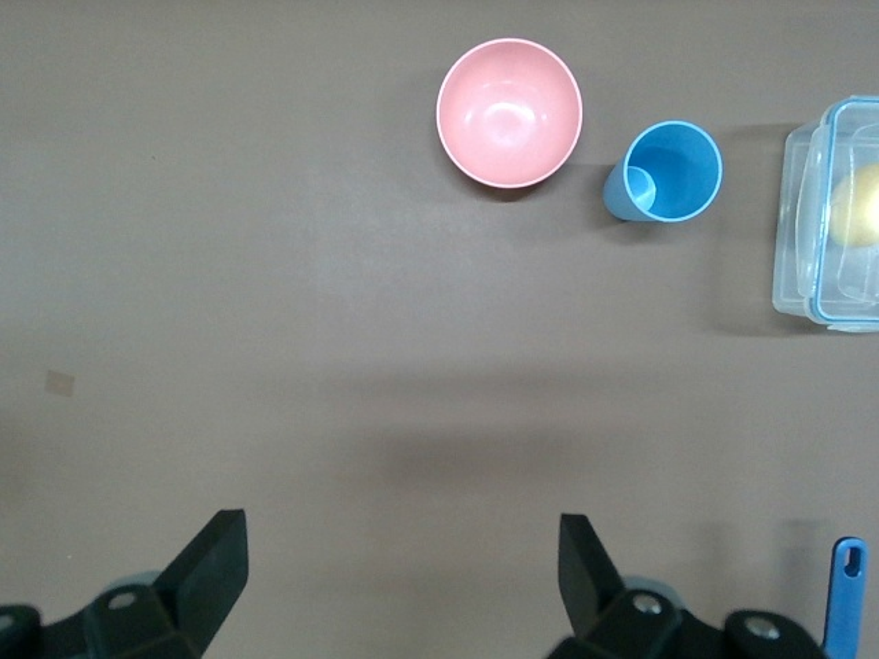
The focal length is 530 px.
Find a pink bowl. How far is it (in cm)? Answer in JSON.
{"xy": [508, 103], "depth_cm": 52.2}
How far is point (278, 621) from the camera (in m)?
0.587
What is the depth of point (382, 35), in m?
0.534
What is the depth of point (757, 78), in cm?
53.6
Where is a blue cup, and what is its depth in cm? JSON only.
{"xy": [666, 179], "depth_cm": 51.3}
